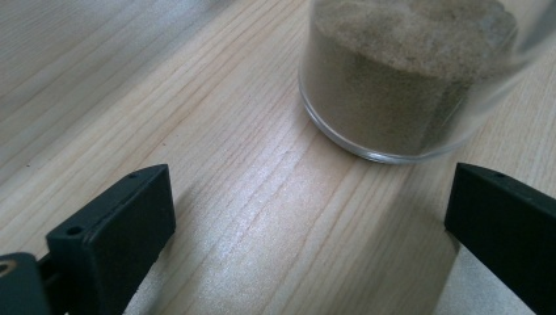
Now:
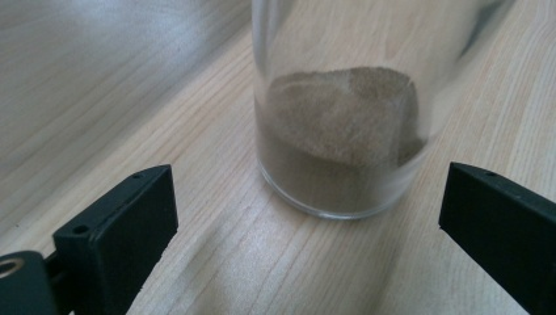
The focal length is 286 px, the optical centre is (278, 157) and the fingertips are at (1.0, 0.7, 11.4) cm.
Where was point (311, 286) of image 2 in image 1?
[360, 238]
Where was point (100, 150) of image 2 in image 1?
[116, 89]
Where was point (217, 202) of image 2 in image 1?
[251, 146]
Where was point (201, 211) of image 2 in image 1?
[234, 155]
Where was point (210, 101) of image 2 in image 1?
[238, 39]
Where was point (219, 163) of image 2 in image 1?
[252, 104]
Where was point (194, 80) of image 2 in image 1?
[217, 19]
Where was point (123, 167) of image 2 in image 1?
[143, 106]
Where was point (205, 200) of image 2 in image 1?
[238, 142]
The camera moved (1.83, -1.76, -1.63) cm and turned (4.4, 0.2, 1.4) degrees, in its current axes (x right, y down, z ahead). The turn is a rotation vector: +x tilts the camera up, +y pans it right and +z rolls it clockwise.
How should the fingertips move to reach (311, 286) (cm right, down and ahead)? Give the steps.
Match in image 1: (360, 238)
Lens distortion: small
With the camera's turn undone = (360, 238) rotated by (-4.4, -0.2, -1.4) degrees = (363, 260)
Parallax in x = 363 - 311 = 52 px
Pixels from centre = 363 - 278 = 85 px
Depth = (focal length × move right - pixels from centre × move ahead) / parallax = (286 × 1.83 - 85 × (-1.63)) / 52 = (523.38 - (-138.55)) / 52 = 661.93 / 52 = 12.7 cm
Right of the camera = (x - centre x) × depth / focal length = (311 - 278) × 12.7 / 286 = 1.5 cm
Down from the camera = (y - centre y) × depth / focal length = (286 - 157) × 12.7 / 286 = 5.7 cm
From the fingertips = (right, down, depth) - fingertips = (1.5, 5.7, 12.7) - (1.0, 0.7, 11.4) = (0.5, 5.0, 1.3) cm
Between the fingers? no
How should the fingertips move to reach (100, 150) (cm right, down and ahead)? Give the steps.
Match in image 1: (116, 89)
Lens distortion: small
With the camera's turn undone = (116, 89) rotated by (-4.4, -0.2, -1.4) degrees = (116, 116)
Parallax in y = 116 - 150 = -34 px
Pixels from centre = 116 - 157 = -41 px
Depth = (focal length × move down - pixels from centre × move ahead) / parallax = (286 × (-1.76) - (-41) × (-1.63)) / (-34) = (-503.36 - 66.83) / (-34) = -570.19 / (-34) = 16.8 cm
Right of the camera = (x - centre x) × depth / focal length = (100 - 278) × 16.8 / 286 = -10.5 cm
Down from the camera = (y - centre y) × depth / focal length = (150 - 157) × 16.8 / 286 = -0.4 cm
From the fingertips = (right, down, depth) - fingertips = (-10.5, -0.4, 16.8) - (1.0, 0.7, 11.4) = (-11.5, -1.1, 5.4) cm
Between the fingers? no
